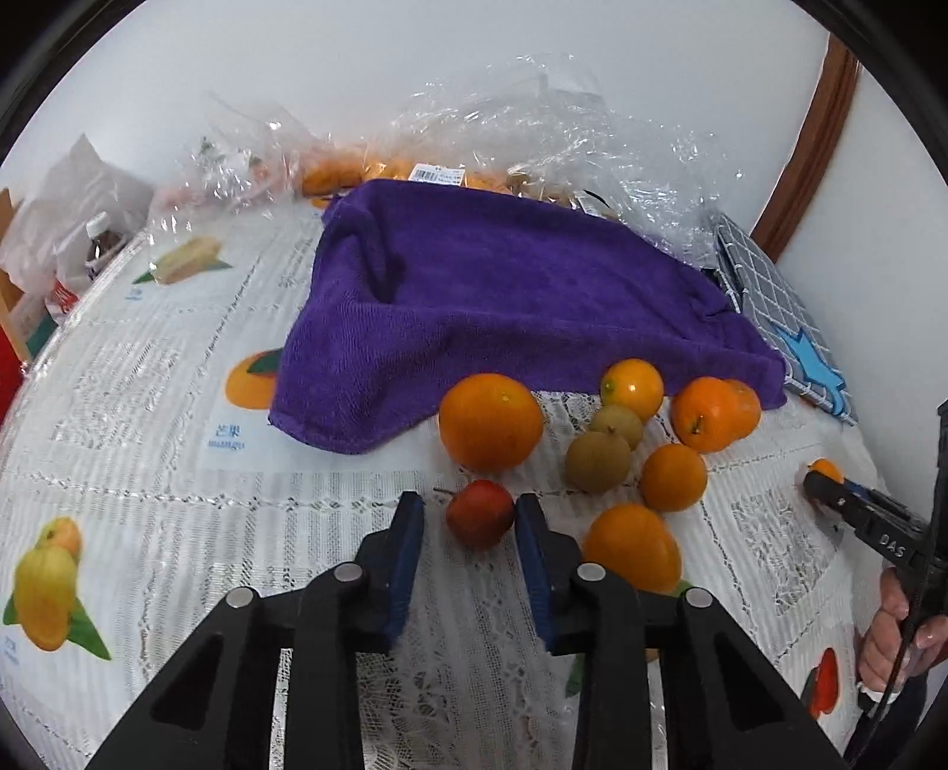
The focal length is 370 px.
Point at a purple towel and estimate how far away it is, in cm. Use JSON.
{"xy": [436, 284], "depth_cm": 22.1}
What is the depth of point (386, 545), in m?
0.089
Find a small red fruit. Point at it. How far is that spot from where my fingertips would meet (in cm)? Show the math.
Where the fingertips would meet: pixel (468, 506), depth: about 13.1 cm
Small red fruit: pixel (479, 514), depth: about 11.3 cm
Ahead = object depth - fingertip depth = 11.3 - 13.1 = -1.8 cm
Right of the fingertips: about 0.3 cm
Down from the fingertips: about -0.2 cm
Distance = sqrt(ahead^2 + right^2 + down^2) = sqrt((-1.8)^2 + 0.3^2 + (-0.2)^2) = 1.8 cm
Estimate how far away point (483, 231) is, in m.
0.295
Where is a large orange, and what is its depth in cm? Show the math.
Location: (489, 418)
Opposite edges: (444, 445), (535, 400)
Span in the image = sqrt((535 - 444)^2 + (445 - 400)^2) = 102 px
Actual span: about 3.9 cm
Depth = focal length * actual span / span in the image = 370 * 3.9 / 102 = 14.1 cm
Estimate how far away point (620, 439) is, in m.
0.142
